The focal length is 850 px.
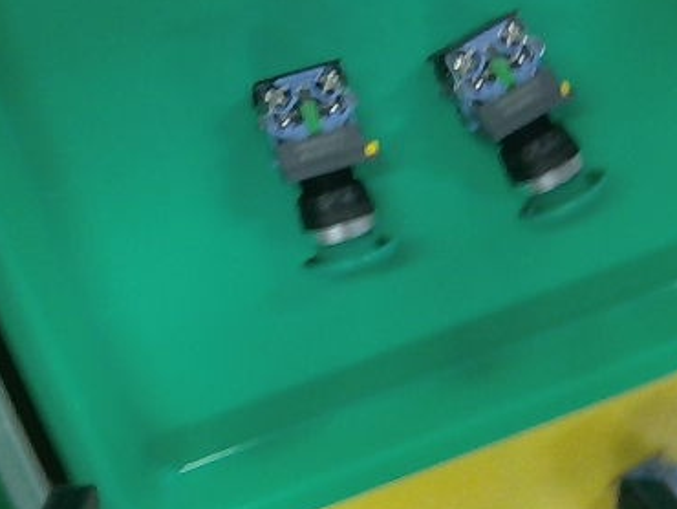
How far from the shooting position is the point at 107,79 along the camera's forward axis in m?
0.324

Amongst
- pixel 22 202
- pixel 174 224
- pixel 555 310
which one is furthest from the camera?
pixel 555 310

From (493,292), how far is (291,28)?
139 mm

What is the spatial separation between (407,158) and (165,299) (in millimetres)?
115

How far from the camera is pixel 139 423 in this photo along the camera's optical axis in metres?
0.339

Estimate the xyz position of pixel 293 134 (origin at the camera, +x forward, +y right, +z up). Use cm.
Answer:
(31.7, -1.7, 4.5)

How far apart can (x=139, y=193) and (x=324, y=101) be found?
0.084 meters

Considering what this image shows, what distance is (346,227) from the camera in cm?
33.0

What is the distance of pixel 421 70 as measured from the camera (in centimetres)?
33.9

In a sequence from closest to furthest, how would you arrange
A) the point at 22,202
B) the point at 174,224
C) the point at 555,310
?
the point at 22,202
the point at 174,224
the point at 555,310

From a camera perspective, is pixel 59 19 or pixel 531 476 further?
pixel 531 476

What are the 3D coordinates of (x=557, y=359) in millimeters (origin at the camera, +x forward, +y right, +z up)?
(353, 89, -42)

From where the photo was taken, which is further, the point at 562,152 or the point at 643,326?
the point at 643,326

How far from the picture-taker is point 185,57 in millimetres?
326

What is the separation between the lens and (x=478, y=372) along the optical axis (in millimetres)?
359

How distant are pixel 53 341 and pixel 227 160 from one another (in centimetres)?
9.7

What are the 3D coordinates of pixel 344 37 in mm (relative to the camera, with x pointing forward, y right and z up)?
(332, 3, 86)

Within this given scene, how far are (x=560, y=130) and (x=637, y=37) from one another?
0.187 ft

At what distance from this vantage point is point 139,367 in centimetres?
34.6

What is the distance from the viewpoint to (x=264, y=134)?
33.6 cm

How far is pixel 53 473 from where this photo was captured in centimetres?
31.2

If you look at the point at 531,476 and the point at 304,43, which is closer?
the point at 304,43
